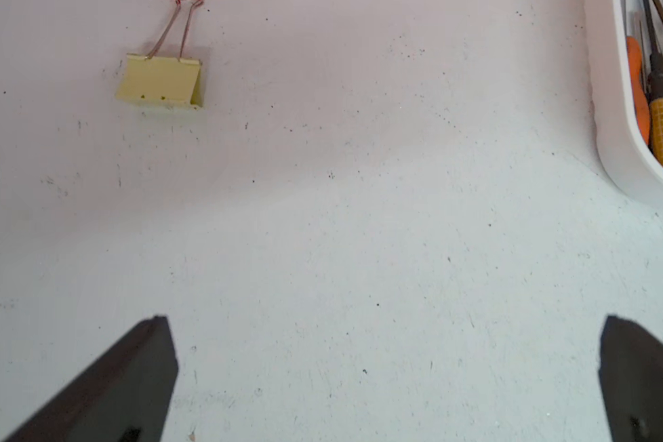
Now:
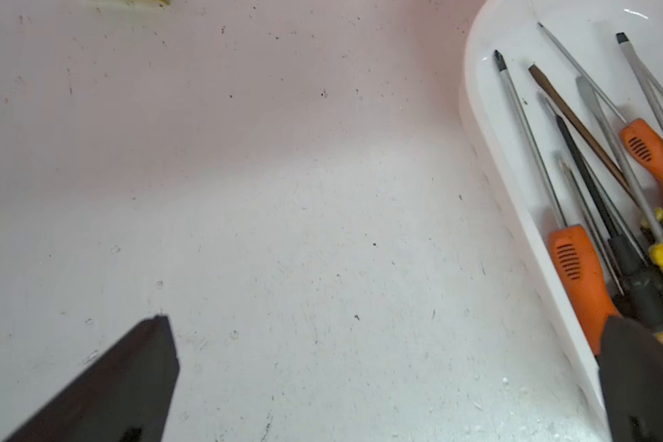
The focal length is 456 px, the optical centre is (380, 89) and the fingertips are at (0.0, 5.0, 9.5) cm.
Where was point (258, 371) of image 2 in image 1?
[280, 424]
